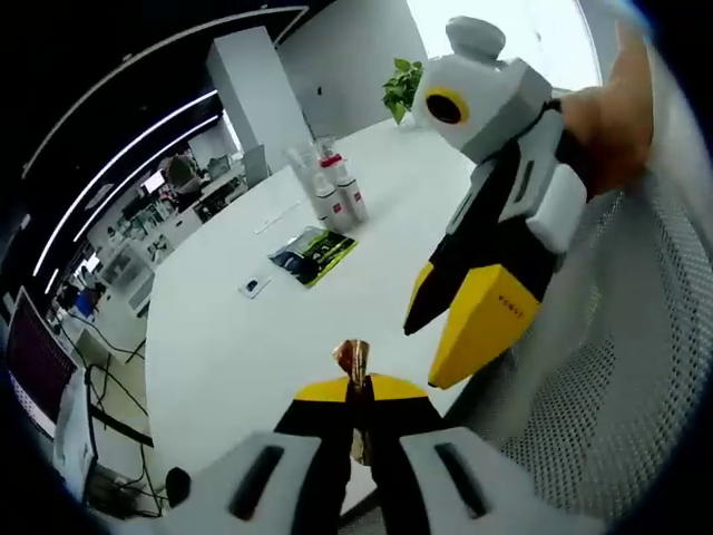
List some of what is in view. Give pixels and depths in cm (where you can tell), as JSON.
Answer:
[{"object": "white table", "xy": [223, 346], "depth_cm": 31.0}, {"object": "potted plant", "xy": [403, 84], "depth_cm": 76.3}, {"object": "mesh chair", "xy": [602, 390]}]

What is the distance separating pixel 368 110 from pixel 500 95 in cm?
312.7

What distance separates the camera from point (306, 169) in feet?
1.193

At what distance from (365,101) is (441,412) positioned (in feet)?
10.418

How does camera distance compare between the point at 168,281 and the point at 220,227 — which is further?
the point at 220,227

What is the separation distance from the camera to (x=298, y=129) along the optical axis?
8.512ft

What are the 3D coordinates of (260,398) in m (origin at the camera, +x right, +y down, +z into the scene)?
(-0.120, 0.155, 0.230)

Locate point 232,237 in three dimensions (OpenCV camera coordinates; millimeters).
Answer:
(-384, -90, 625)

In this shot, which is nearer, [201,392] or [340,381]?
[340,381]

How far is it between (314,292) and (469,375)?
0.282 m

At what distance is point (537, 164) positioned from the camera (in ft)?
0.227

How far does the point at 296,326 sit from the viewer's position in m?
0.299

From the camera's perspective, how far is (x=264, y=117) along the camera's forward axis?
2226 millimetres

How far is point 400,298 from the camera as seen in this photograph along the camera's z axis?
0.923 feet

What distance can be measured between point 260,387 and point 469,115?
12.80 inches

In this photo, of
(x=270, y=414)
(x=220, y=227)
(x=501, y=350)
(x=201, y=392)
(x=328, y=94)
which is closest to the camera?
(x=501, y=350)

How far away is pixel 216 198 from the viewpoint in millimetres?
2186

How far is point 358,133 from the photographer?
126.7 centimetres
